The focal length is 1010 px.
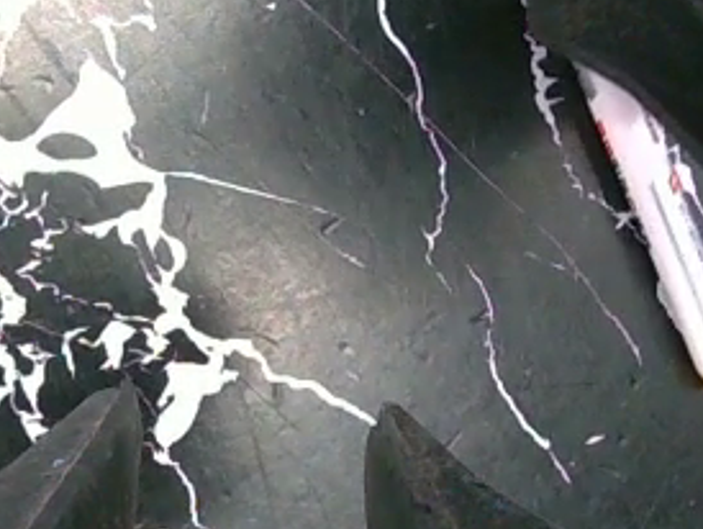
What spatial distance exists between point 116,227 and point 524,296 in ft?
0.275

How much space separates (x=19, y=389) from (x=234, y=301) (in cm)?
4.2

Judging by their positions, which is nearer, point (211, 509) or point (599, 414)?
point (211, 509)

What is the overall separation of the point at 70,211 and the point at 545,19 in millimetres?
93

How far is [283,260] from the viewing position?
0.615 feet

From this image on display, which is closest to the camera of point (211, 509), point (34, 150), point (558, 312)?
point (34, 150)

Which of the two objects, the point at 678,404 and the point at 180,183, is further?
the point at 678,404

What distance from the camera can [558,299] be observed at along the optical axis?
0.691 ft

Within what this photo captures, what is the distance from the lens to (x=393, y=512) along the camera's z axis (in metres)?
0.115

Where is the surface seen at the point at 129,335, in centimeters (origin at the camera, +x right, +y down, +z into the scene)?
(-4.0, 1.3, 17.9)

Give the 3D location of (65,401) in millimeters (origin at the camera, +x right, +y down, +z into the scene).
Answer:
(-51, 25, 176)

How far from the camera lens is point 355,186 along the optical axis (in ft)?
0.627

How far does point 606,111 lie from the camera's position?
20.3 cm

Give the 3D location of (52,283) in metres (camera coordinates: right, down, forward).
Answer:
(-0.052, 0.003, 0.172)

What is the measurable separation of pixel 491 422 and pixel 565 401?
0.69 inches

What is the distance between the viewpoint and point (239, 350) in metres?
0.187

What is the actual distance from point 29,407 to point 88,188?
0.040m

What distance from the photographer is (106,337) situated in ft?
0.581

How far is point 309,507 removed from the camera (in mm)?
196

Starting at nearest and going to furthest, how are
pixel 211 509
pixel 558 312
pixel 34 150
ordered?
pixel 34 150 → pixel 211 509 → pixel 558 312

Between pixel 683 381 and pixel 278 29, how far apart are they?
117 millimetres

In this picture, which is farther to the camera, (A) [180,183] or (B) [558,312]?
(B) [558,312]

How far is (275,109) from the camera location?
0.602 feet
